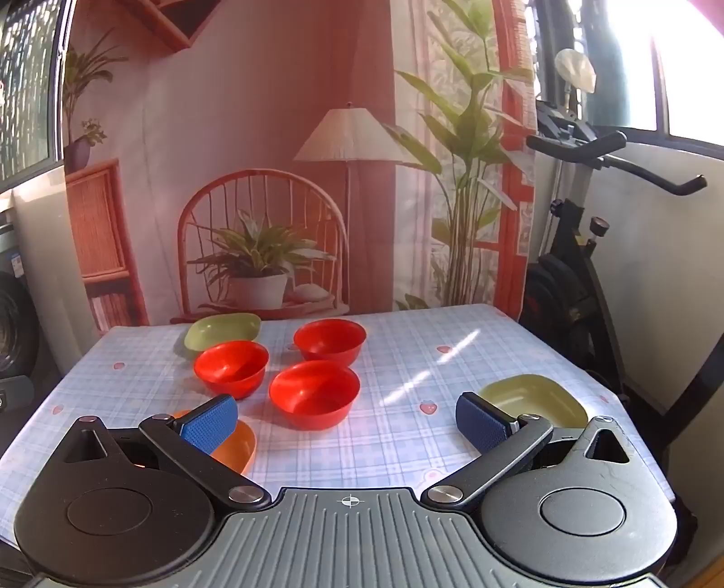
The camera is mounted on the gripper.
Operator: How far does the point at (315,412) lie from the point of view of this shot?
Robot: 44.4 cm
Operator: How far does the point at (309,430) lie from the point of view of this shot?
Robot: 41.4 cm
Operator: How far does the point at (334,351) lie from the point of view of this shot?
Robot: 57.9 cm
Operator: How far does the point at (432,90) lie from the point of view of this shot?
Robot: 62.1 cm
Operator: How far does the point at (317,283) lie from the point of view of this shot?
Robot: 81.1 cm
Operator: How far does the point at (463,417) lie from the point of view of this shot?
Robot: 11.7 cm
